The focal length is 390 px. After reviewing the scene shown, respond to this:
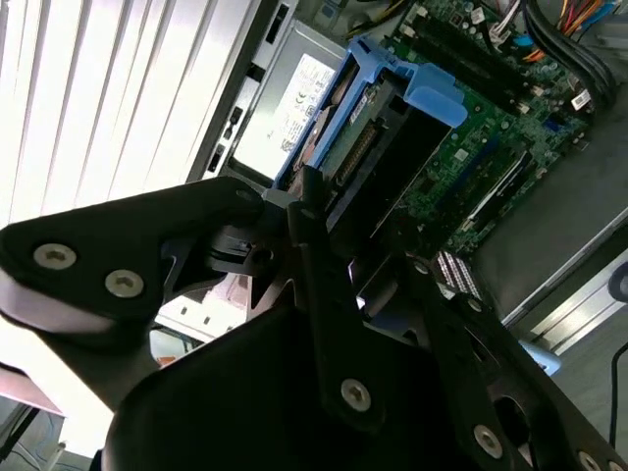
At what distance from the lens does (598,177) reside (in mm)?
387

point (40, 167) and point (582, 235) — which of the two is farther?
point (40, 167)

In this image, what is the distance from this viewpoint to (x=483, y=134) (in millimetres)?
443

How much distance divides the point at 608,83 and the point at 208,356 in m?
0.429

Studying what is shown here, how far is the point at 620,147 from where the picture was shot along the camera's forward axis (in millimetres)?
380

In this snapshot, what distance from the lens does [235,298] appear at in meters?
0.586

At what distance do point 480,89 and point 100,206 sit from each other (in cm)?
43.2

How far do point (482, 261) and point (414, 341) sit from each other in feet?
1.463

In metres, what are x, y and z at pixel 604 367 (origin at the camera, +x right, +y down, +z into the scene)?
(1.408, 0.648, 1.851)

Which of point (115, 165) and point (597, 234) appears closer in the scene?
point (597, 234)

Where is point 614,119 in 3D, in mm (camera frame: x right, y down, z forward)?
(318, -120, 405)

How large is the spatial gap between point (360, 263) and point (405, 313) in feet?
0.114

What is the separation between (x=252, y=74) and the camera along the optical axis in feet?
0.927

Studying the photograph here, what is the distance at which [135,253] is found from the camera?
75mm

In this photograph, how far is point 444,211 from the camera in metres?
0.469

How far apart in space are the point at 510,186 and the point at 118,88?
0.482 metres

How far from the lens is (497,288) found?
1.453 ft

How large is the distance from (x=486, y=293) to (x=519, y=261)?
5.4 centimetres

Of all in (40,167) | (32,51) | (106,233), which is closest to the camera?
(106,233)

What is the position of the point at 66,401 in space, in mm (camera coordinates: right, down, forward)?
(-43, 29, 67)

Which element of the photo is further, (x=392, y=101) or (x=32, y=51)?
(x=32, y=51)

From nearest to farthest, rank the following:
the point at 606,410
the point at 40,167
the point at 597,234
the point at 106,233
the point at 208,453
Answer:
the point at 208,453 < the point at 106,233 < the point at 597,234 < the point at 40,167 < the point at 606,410

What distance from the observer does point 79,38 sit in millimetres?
428
